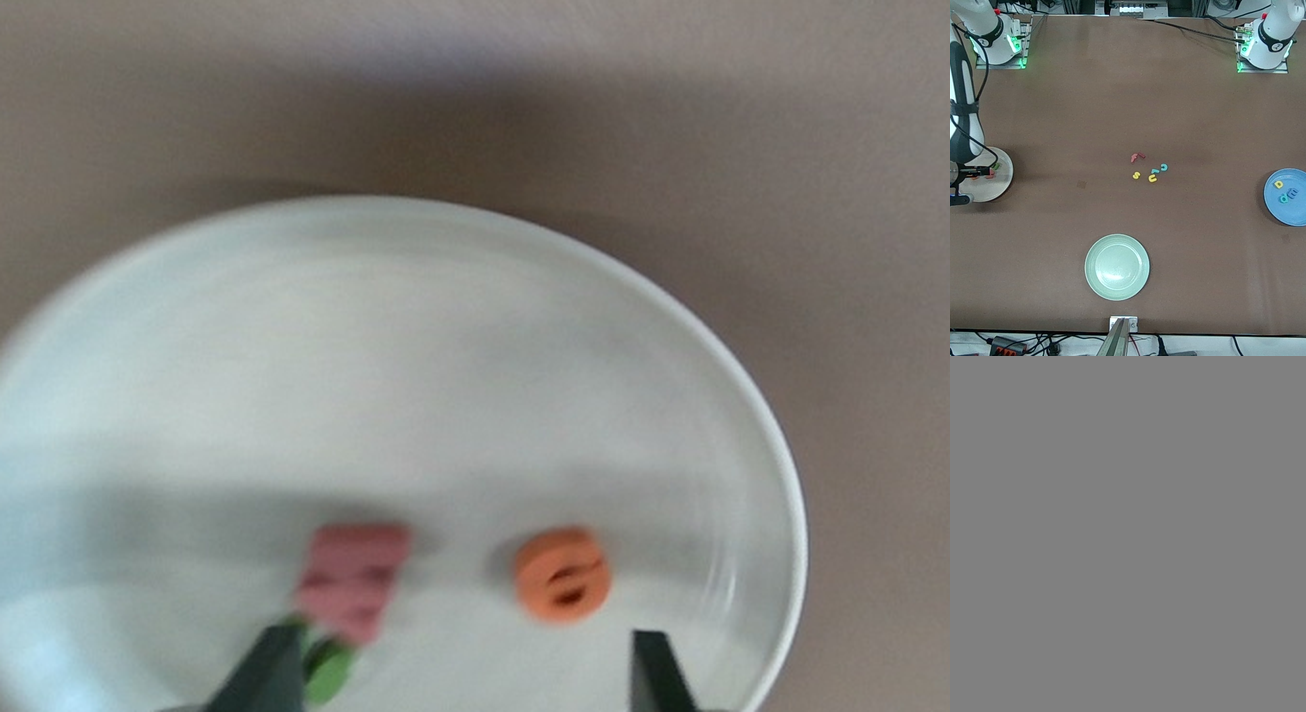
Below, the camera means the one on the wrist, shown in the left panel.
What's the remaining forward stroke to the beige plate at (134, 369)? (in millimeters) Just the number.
9
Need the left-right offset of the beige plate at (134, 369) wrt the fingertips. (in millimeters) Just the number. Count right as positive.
-76
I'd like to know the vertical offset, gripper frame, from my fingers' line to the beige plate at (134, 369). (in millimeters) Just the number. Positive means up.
64
